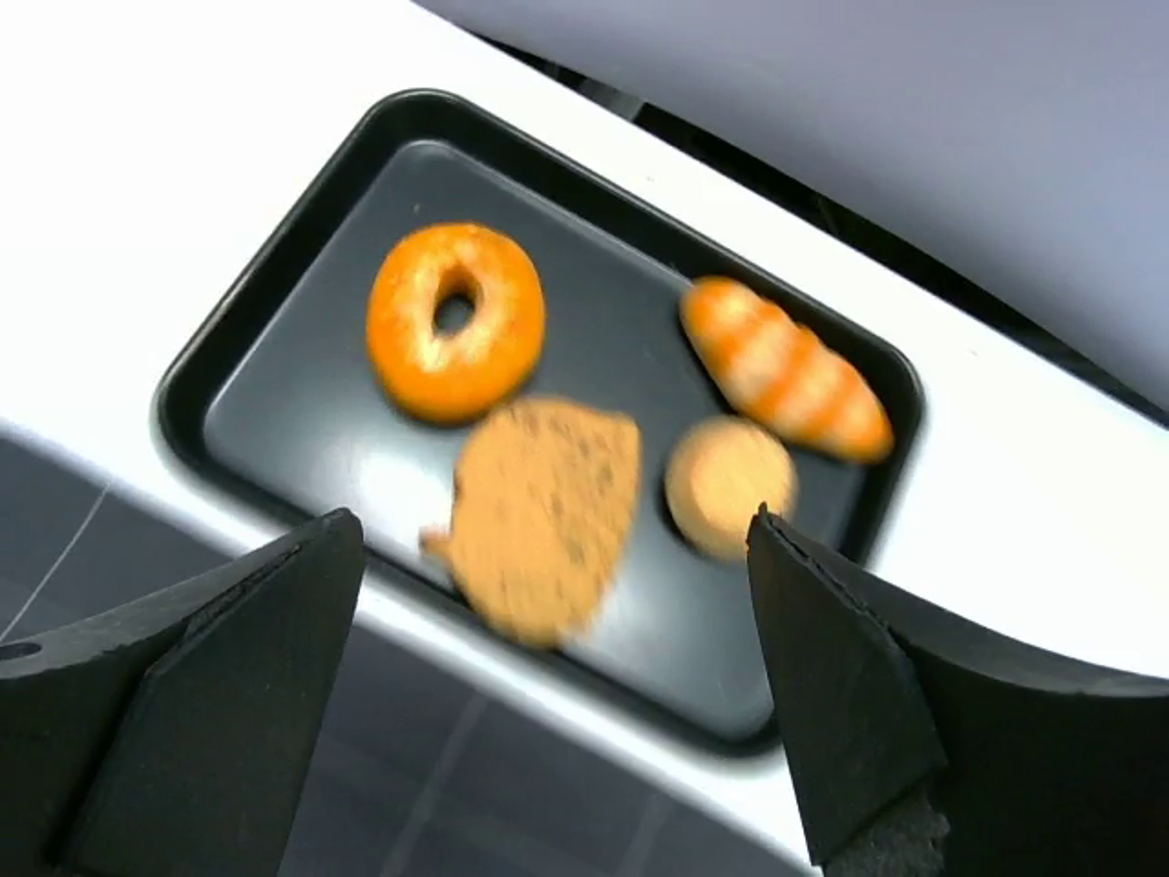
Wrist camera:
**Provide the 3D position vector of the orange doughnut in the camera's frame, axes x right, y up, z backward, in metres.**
(-0.066, 0.033, -0.336)

